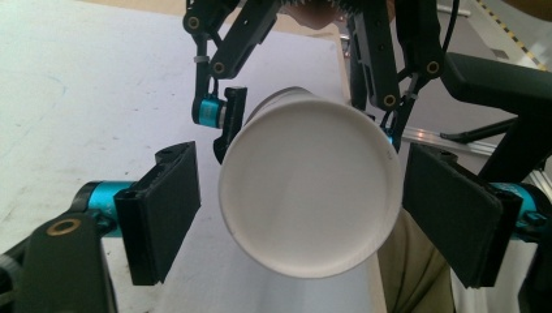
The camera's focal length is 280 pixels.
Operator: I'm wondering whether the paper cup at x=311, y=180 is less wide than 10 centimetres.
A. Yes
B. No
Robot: A.
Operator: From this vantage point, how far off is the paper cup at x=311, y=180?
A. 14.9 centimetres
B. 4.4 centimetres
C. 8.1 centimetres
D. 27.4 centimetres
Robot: C.
